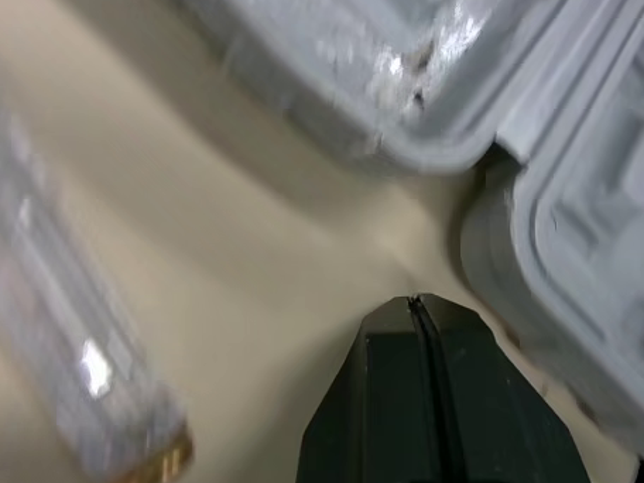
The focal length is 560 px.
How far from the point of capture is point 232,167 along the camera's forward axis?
9.8cm

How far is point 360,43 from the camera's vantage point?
0.339 ft

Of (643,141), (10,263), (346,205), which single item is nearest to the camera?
(10,263)

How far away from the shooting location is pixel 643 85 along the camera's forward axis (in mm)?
131

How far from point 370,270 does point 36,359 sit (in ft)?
0.183

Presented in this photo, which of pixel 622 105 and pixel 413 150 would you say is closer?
pixel 413 150

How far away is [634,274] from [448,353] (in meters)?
0.076

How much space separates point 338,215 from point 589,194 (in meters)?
0.057

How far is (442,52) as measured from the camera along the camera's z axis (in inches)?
4.30

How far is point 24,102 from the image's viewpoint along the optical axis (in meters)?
0.086

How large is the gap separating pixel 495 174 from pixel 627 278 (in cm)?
4.5

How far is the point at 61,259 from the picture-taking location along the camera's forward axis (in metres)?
0.085

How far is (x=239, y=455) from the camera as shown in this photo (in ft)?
0.291

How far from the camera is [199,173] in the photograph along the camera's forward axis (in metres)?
0.096

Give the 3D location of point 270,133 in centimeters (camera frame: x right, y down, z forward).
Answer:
(-0.9, -1.9, 10.1)

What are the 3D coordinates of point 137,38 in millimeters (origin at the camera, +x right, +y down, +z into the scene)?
(-30, -34, 96)

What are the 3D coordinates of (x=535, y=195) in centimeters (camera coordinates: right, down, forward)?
(3.9, -0.8, 9.9)

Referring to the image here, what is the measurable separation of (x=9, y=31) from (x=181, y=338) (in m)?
0.053

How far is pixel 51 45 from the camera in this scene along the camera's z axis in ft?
0.296

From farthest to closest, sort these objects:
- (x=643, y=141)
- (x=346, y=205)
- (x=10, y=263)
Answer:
1. (x=643, y=141)
2. (x=346, y=205)
3. (x=10, y=263)

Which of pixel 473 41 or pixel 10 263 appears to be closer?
pixel 10 263

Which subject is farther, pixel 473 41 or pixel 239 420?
pixel 473 41

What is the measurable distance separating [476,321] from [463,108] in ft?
0.138
